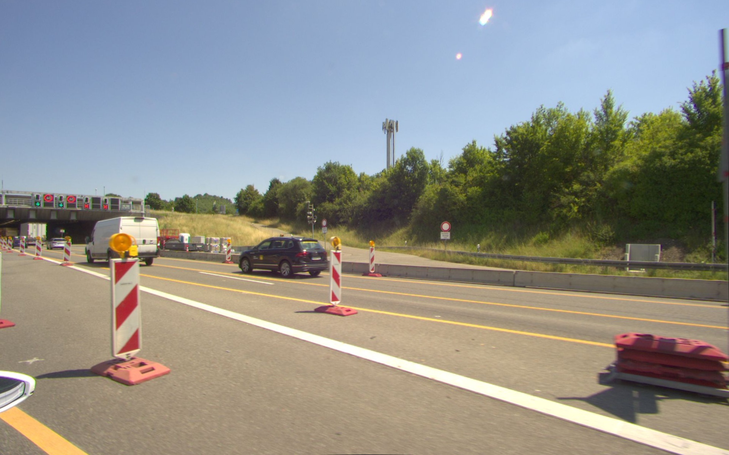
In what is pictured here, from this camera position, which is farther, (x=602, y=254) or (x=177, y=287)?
(x=602, y=254)

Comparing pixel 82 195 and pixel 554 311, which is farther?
pixel 82 195

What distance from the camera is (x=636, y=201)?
23113mm

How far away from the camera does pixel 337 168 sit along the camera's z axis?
211ft

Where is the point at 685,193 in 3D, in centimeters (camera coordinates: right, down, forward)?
(1830, -222, 2129)

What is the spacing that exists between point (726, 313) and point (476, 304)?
5459mm

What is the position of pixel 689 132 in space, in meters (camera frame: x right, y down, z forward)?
(19.82, -5.97, 22.77)

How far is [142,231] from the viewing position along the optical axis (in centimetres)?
1933

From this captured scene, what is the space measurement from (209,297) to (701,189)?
25772mm

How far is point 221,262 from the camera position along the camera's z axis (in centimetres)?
2343

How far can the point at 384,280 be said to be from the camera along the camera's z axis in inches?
591

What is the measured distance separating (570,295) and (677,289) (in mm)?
2873

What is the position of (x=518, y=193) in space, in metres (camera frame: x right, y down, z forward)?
(13.65, -3.53, 33.14)

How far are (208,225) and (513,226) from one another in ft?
182

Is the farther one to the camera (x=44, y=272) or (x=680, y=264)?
(x=680, y=264)

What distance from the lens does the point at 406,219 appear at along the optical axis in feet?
162

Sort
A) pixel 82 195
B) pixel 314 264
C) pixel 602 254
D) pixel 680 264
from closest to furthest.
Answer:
pixel 314 264 → pixel 680 264 → pixel 602 254 → pixel 82 195

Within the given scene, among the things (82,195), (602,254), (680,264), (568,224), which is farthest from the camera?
(82,195)

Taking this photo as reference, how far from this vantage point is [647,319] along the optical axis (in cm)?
762

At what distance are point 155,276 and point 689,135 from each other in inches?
1171

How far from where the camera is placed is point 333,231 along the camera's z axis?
58191 mm

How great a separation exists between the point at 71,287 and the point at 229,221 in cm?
6266

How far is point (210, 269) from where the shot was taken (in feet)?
61.9
